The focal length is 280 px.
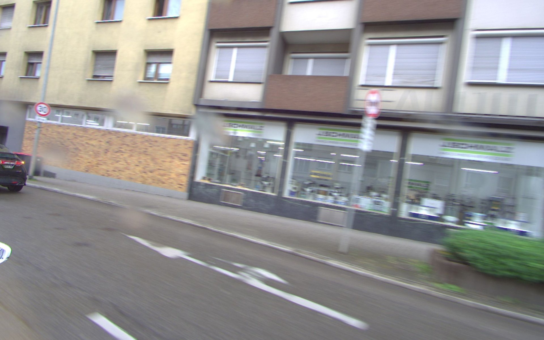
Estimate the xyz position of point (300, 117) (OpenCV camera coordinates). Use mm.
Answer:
(947, -2025, 9798)

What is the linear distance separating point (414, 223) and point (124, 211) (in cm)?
878

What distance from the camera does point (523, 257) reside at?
4.25 m

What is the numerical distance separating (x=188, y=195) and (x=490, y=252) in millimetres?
10105

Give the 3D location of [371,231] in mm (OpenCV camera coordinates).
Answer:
(3231, 1698, 9153)

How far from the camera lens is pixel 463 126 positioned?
322 inches

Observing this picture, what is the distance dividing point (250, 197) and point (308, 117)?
3566mm

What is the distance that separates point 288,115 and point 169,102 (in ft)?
17.4

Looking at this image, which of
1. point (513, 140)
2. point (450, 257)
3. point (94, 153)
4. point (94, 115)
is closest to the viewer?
point (450, 257)

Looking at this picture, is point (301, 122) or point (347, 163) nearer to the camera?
point (301, 122)

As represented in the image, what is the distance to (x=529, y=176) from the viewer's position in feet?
41.0

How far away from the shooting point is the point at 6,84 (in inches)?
618

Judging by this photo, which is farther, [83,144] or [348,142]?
[83,144]

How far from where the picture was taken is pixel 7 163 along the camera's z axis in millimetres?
8112

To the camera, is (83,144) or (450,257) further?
(83,144)

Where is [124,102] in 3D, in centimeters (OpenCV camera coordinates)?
(-667, -325, 1255)

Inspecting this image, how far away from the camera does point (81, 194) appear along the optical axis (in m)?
9.94

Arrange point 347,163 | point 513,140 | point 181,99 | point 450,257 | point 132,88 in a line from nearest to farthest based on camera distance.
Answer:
point 450,257 < point 513,140 < point 181,99 < point 132,88 < point 347,163

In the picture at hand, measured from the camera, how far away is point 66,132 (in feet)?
47.4

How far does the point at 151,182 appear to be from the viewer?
1238 cm

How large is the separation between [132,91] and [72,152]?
495cm

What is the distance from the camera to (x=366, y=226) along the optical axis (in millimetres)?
9225

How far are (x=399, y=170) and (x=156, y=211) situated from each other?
302 inches
